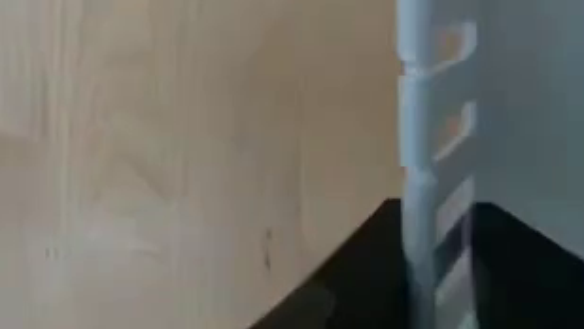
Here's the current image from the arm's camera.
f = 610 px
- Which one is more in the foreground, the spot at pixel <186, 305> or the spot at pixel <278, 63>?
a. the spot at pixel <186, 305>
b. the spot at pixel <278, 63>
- b
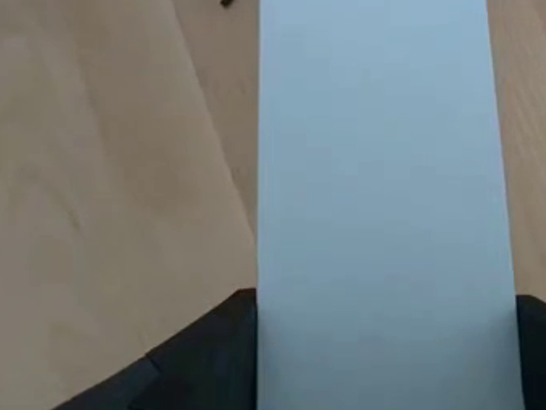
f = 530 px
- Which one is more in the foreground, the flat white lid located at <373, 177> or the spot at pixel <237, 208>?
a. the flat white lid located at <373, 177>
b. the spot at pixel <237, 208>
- a
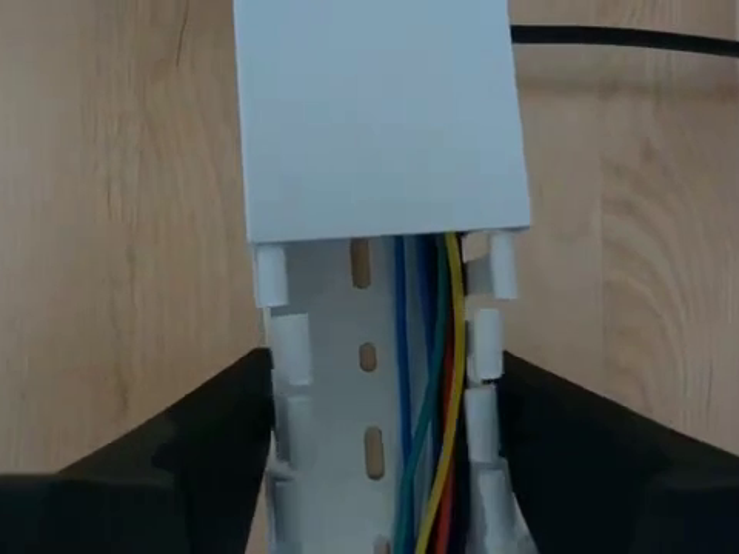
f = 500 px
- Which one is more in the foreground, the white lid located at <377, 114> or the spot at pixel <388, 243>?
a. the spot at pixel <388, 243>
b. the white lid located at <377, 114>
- b
